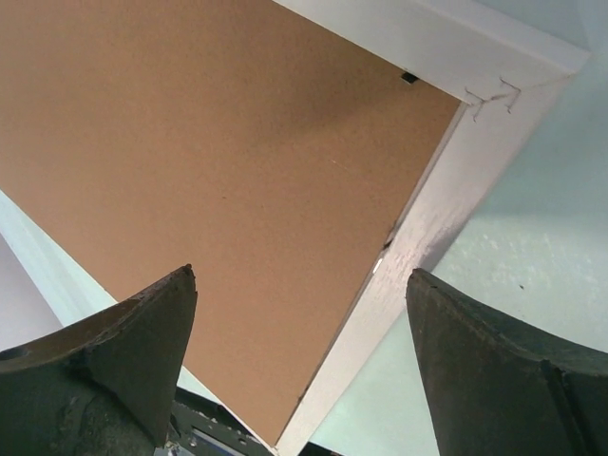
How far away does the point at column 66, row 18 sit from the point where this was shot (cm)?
21.4 centimetres
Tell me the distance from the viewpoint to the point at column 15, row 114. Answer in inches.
12.5 inches
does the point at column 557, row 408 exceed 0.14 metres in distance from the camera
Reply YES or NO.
NO
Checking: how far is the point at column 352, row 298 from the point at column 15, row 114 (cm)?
30.6 centimetres
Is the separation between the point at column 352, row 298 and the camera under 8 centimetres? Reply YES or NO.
NO
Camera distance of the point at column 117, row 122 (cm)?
23.3 centimetres
